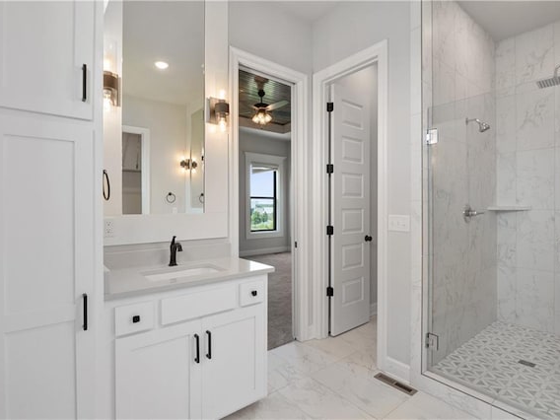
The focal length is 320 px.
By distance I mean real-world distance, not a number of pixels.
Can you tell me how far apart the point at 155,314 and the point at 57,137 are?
855 millimetres

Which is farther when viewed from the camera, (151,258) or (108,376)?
(151,258)

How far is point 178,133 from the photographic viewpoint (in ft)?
7.18

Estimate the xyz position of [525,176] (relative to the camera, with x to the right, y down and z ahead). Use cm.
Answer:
(207, -28, 276)

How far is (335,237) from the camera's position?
2.99 metres

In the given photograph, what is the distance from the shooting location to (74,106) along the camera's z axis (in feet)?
3.87

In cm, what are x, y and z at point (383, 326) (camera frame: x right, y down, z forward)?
(77, 87, 241)

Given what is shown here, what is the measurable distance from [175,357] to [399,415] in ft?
4.42

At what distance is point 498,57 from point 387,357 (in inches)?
122

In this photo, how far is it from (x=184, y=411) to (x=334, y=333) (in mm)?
1742

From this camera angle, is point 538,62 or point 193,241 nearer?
point 193,241

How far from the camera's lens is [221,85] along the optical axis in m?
2.33

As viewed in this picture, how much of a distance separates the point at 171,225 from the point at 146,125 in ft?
2.19

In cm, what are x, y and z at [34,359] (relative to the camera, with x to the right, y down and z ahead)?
(-88, 53, 112)

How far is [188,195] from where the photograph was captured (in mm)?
2199

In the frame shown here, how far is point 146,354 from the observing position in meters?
1.45

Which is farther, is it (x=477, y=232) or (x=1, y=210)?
(x=477, y=232)

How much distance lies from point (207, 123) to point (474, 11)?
8.15ft

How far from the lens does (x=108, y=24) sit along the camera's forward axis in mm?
1896

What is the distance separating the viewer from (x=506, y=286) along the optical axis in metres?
2.89

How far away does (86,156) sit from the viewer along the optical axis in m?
1.20

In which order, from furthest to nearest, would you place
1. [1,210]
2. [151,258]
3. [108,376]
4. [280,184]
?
[280,184] → [151,258] → [108,376] → [1,210]

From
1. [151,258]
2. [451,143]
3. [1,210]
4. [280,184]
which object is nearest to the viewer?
[1,210]
